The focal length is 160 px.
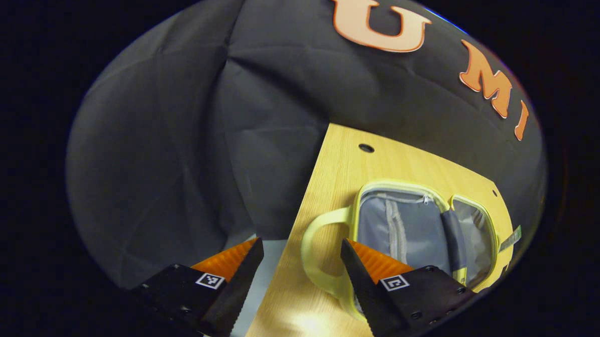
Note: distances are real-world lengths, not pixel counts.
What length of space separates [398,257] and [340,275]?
0.099 meters

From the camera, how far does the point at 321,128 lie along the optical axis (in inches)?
23.78

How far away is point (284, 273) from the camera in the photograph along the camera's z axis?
0.162 meters

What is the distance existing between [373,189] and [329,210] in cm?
8.9

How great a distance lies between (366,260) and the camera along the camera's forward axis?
9.2 cm

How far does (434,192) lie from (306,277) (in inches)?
12.55

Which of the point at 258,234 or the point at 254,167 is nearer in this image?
the point at 254,167

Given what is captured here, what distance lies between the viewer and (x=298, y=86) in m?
0.503

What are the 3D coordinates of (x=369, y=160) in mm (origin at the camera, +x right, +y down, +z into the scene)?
(195, -26, 423)

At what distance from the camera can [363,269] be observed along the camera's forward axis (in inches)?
3.17

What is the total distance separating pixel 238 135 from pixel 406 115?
647 millimetres

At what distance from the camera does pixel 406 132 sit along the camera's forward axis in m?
0.526

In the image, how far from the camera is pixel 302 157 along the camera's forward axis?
26.20 inches

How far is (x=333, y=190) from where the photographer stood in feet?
1.014

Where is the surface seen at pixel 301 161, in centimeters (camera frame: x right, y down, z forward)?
(0.6, -3.3, 67.6)

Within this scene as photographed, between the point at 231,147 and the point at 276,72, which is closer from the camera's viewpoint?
the point at 276,72

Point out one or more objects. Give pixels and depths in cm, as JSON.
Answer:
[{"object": "bench", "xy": [345, 167], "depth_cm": 38.2}]

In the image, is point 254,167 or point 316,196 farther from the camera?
point 254,167
